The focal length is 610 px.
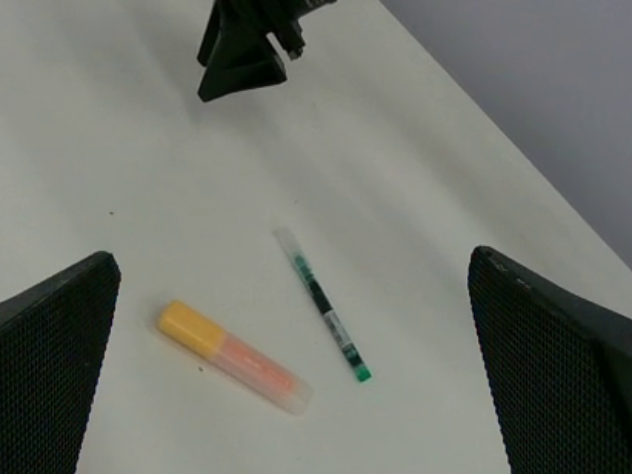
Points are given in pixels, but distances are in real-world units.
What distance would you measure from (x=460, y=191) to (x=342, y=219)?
18.3 cm

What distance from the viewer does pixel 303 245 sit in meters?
0.522

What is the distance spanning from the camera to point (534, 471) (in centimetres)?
11.4

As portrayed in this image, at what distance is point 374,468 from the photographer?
42.8cm

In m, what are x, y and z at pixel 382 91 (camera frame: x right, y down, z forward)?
(0.081, -0.180, 0.737)

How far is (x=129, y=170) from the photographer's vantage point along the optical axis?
0.484 m

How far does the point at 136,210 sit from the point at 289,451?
0.210 meters

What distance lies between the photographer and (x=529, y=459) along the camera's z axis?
0.115m

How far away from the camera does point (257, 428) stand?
0.406 m

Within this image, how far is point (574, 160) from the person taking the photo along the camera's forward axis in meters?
0.823

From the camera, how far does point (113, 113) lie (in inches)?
20.21

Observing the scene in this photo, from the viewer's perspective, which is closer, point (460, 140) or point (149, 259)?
point (149, 259)

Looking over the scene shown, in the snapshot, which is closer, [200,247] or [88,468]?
[88,468]

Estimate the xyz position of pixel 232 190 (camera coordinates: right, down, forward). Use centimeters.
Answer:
(-7.3, -4.1, 52.2)

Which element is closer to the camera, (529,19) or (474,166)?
(474,166)

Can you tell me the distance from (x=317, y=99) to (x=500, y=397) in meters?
0.567

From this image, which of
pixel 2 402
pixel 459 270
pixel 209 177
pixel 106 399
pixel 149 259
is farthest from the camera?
pixel 459 270

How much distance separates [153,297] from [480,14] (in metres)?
0.672

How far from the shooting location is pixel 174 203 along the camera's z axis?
1.588ft

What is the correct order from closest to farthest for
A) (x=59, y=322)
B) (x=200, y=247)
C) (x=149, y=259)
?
(x=59, y=322)
(x=149, y=259)
(x=200, y=247)

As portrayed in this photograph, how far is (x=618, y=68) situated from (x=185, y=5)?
0.541 metres

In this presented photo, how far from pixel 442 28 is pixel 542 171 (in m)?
0.266

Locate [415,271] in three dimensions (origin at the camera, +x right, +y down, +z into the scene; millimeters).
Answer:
(92, 31, 567)
